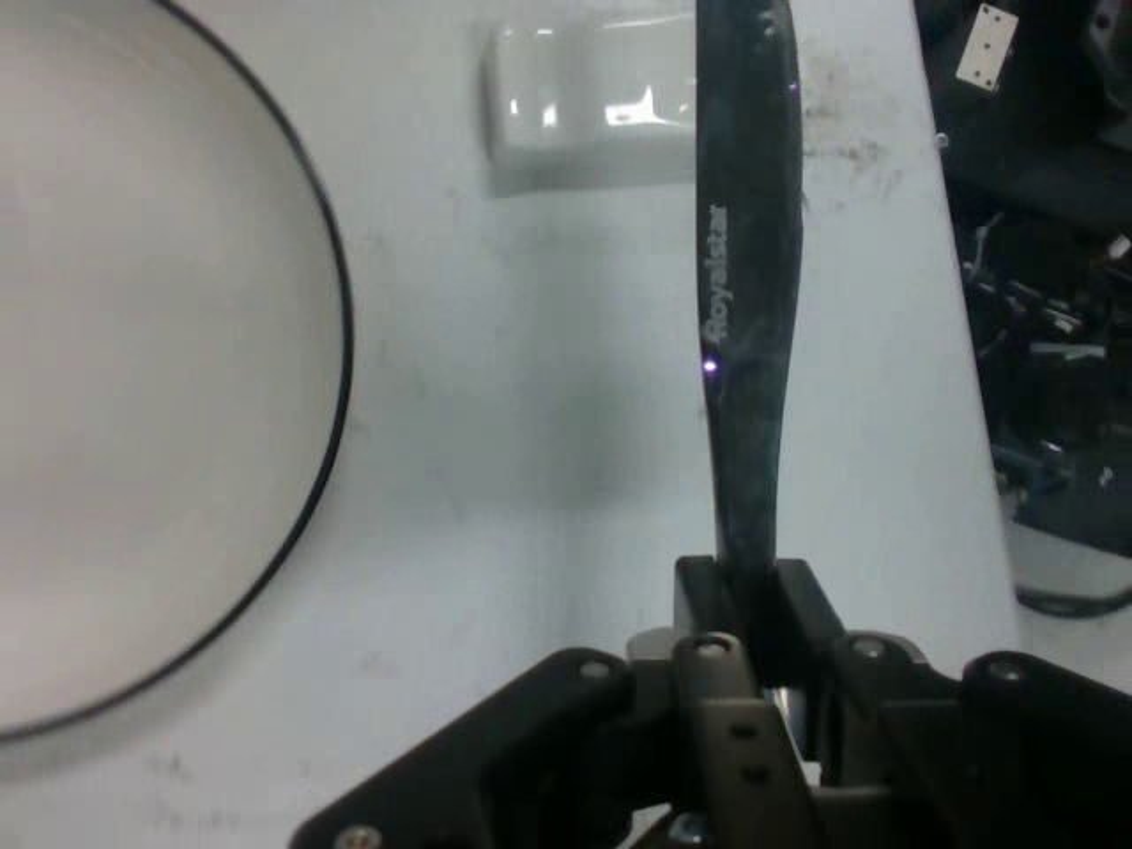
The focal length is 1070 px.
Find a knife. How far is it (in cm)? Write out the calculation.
Position in the image: (743, 336)
Edges: (697, 281), (798, 281)
Size in the image = 798 - 697 = 101 px
True size: about 1.5 cm
Depth = focal length * true size / size in the image = 1070 * 1.5 / 101 = 15.9 cm
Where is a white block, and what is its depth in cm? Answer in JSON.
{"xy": [582, 107], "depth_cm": 25.7}
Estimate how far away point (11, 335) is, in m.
0.255
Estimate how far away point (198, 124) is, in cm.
25.7
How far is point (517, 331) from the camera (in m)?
0.266
